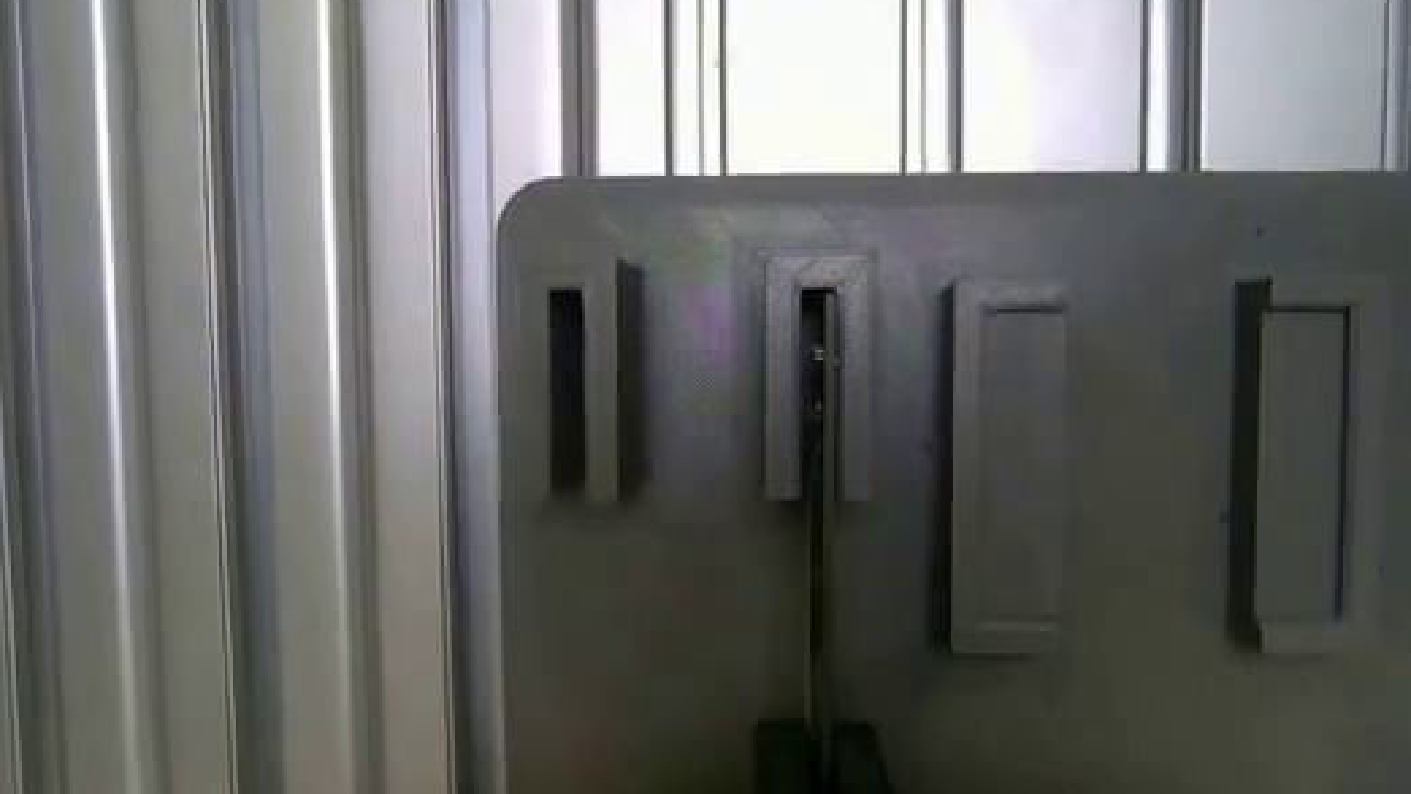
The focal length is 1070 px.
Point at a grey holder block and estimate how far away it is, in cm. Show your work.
Position in the image: (1312, 331)
Edges: (1302, 655), (1313, 278)
Size in the image = sqrt((1313 - 1302)^2 + (655 - 278)^2) = 377 px
Real size ≈ 5.8 cm
Distance = focal length * real size / size in the image = 1070 * 5.8 / 377 = 16.5 cm
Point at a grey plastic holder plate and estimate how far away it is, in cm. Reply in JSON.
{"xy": [1052, 399], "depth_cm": 16.5}
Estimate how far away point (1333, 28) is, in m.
0.174
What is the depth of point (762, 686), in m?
0.176
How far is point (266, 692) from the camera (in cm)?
18.9
